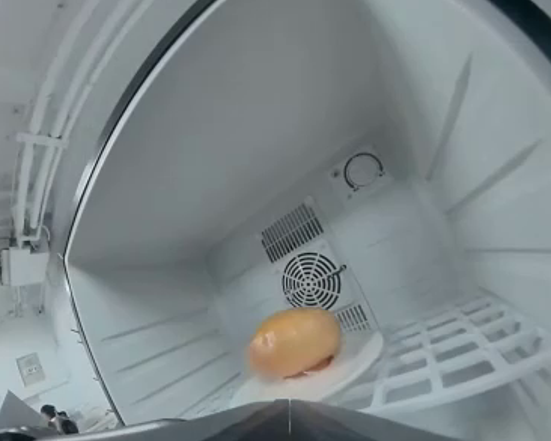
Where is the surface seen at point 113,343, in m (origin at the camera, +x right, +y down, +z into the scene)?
(-0.195, 0.131, 0.211)

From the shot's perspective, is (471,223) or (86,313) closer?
(471,223)

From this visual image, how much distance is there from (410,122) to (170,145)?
0.197m

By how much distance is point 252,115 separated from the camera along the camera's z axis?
0.196 m

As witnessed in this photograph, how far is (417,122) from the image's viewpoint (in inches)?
6.37

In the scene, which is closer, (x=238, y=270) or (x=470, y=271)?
(x=470, y=271)

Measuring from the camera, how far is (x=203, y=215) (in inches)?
11.92

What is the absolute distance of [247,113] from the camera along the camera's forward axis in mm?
193

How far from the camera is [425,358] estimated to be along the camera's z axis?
0.378ft

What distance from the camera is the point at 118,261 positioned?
276mm

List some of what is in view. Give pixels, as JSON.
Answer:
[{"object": "food", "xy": [295, 342]}]

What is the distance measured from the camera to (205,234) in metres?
0.346

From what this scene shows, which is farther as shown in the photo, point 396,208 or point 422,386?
point 396,208

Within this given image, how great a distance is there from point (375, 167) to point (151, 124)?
233 millimetres

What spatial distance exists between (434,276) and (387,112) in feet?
0.598

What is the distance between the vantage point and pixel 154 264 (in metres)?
0.324

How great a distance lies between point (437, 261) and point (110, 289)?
397 mm

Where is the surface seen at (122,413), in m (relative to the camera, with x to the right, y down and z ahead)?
(-0.177, 0.195, 0.166)
